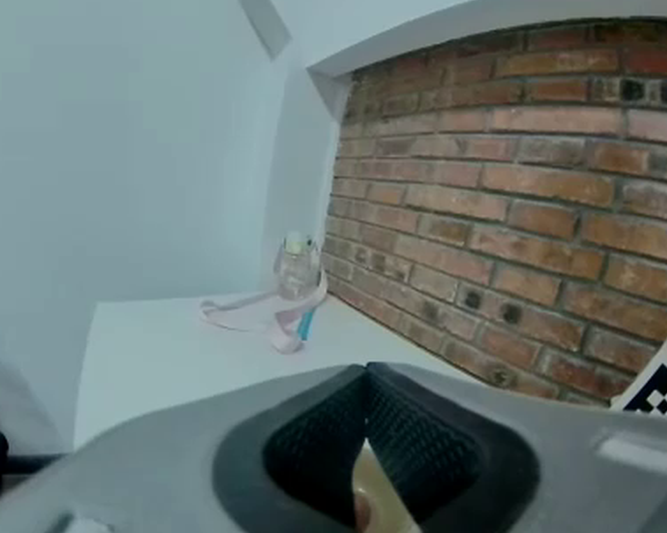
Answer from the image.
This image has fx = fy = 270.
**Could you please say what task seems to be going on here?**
The gripper seems to be holding a pale, yellowish item, perhaps to move or place it, though the exact task isn't clear.

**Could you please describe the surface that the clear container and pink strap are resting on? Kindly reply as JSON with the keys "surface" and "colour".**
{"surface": "flat, smooth tabletop or ledge", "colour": "white"}

**Give me the direct distance from the spot at (493, 97) to the bottle near (299, 265).**
61.0 cm

**distance camera the bottle near (299, 265)**
72.6 cm

**In terms of depth, which comes first from the camera: the spot at (590, 285) or the spot at (223, 6)?**
the spot at (590, 285)

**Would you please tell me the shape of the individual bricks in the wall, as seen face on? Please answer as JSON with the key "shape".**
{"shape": "rectangular"}

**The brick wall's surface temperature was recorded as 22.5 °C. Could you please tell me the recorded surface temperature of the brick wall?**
The recorded surface temperature of the brick wall is 22.5 °C.

**How far apart, point to point, are the spot at (281, 166) and the spot at (120, 279)?**
55.3 cm

